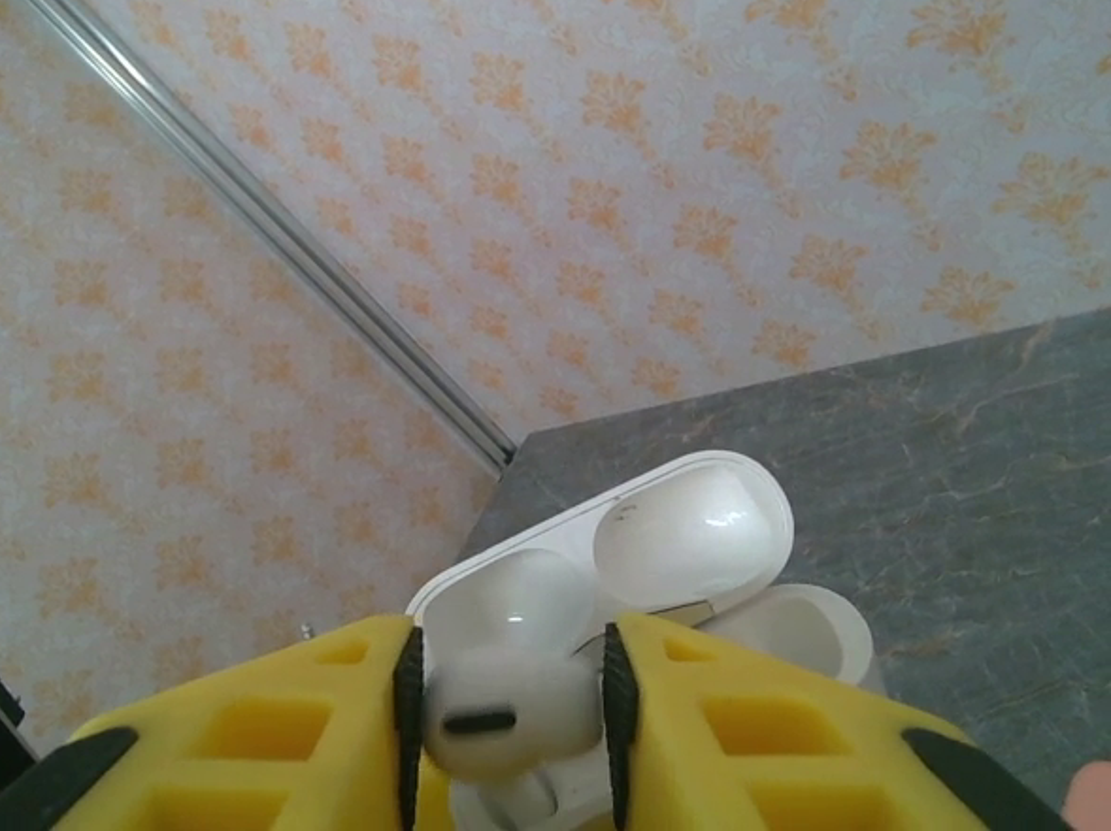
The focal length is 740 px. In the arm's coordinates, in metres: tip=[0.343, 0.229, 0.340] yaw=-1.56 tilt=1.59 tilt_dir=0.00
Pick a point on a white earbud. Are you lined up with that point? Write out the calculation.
White earbud: at (508, 709)
Where the gripper would land if it went straight down: (517, 649)
Gap right in the image: about 0.001 m
Gap up in the image: about -0.011 m
Image right, in the arm's axes = (cos(yaw), sin(yaw)) = (cos(-1.56), sin(-1.56)) = (0.011, -1.000)
Image up, in the arm's axes = (-sin(yaw), cos(yaw)) = (1.000, 0.011)
Move = gap right * image right + gap up * image up = 0.001 * (0.011, -1.000) + (-0.011) * (1.000, 0.011) = (-0.011, -0.001) m
New position = tip + move = (0.343, 0.229) + (-0.011, -0.001) = (0.332, 0.228) m
Length of the move = sqrt((-0.011)^2 + (-0.001)^2) = 0.011 m
Lined up (within 0.02 m)? 0.011 < 0.02, so yes
